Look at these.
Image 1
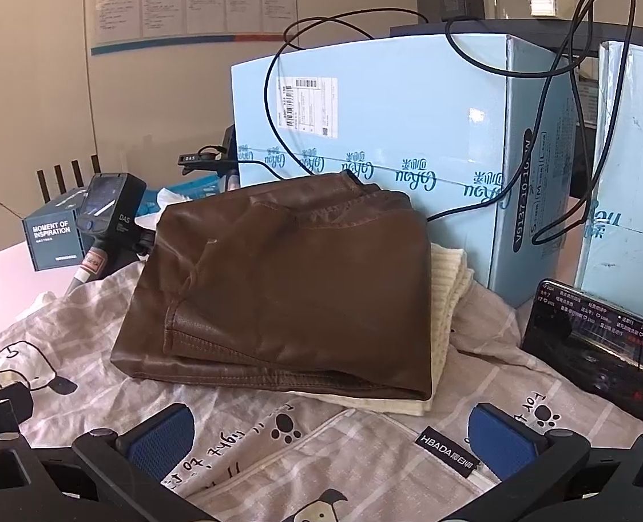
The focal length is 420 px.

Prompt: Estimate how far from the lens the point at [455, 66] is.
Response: about 32.9 centimeters

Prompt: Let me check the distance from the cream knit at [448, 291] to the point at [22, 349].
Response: about 38.5 centimeters

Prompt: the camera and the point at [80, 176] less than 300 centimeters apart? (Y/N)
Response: Y

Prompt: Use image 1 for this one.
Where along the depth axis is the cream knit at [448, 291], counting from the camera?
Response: about 32.5 centimeters

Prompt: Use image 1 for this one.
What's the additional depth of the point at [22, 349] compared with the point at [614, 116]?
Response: about 8.9 centimeters

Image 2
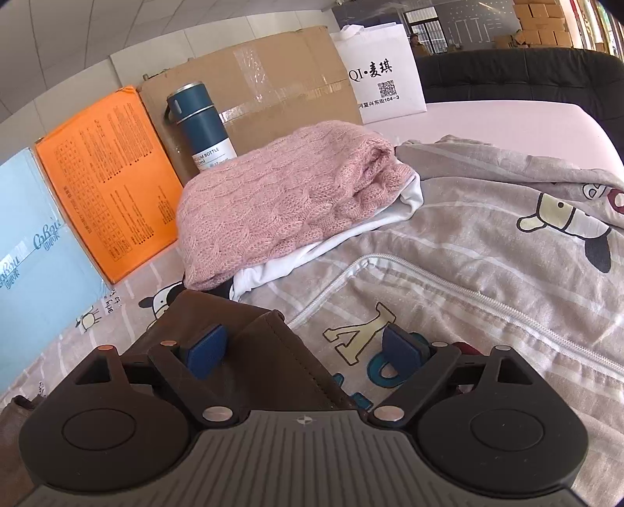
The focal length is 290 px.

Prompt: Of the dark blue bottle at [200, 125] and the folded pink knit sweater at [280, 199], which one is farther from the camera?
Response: the dark blue bottle

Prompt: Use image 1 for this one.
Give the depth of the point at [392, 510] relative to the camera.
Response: about 20.6 centimeters

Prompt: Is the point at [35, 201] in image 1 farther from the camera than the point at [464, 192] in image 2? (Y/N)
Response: Y

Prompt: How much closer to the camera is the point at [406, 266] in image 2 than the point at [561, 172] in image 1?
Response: 22.2 centimeters

